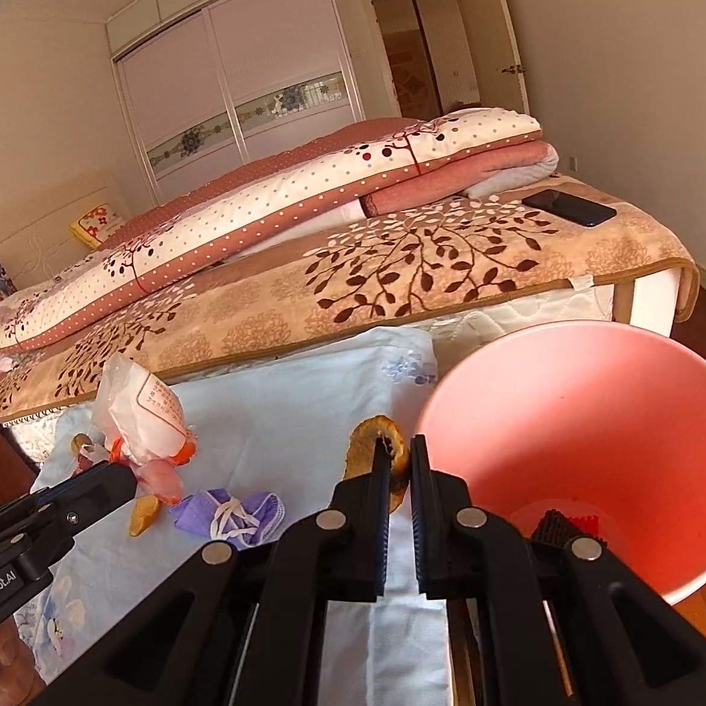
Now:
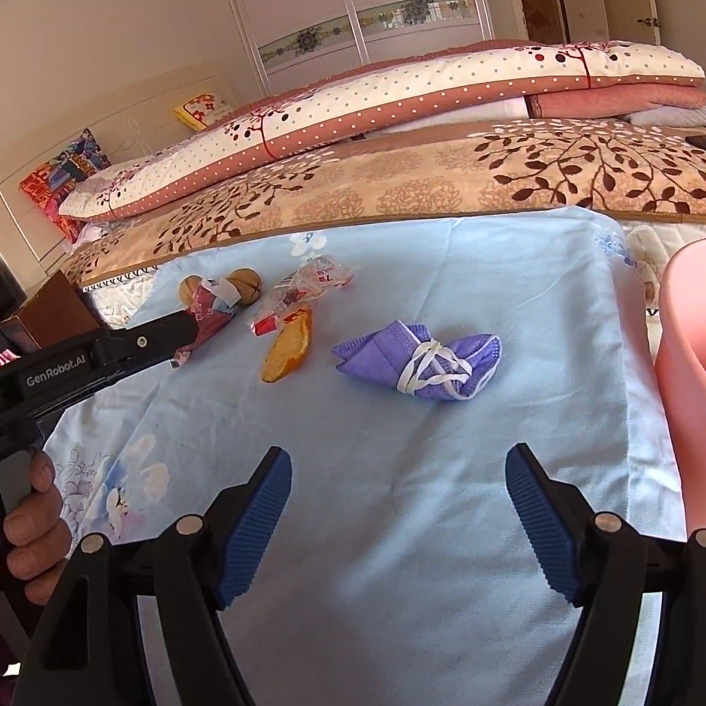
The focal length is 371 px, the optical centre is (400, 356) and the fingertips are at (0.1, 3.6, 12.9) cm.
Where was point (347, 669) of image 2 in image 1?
out of view
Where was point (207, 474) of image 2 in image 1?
[108, 608]
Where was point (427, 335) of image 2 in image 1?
[226, 496]
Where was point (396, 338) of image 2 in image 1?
[202, 503]
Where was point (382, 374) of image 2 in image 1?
[200, 530]
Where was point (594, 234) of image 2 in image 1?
[384, 361]
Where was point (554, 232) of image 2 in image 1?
[349, 367]
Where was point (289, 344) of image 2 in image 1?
[145, 504]
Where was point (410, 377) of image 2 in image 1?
[216, 532]
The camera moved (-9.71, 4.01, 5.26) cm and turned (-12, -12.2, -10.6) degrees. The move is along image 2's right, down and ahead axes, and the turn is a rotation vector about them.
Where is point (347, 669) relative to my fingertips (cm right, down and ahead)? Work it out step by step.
Match in image 1: out of view, so can't triangulate
Estimated depth ~ 11.2 cm
Right of the camera ~ -2.2 cm
Down from the camera ~ 13.1 cm
Offset = (right, down, depth) - fingertips = (-2.2, 13.1, 11.2) - (0.1, 3.6, 12.9) = (-2.3, 9.5, -1.7) cm
Is that point where the fingertips would close? no
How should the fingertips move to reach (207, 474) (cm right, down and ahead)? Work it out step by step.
Match in image 1: (108, 608)
Lens distortion: too large to triangulate
Estimated depth ~ 20.2 cm
Right of the camera ~ -12.2 cm
Down from the camera ~ 7.4 cm
Offset = (right, down, depth) - fingertips = (-12.2, 7.4, 20.2) - (0.1, 3.6, 12.9) = (-12.3, 3.8, 7.3) cm
Is that point where the fingertips would close? no
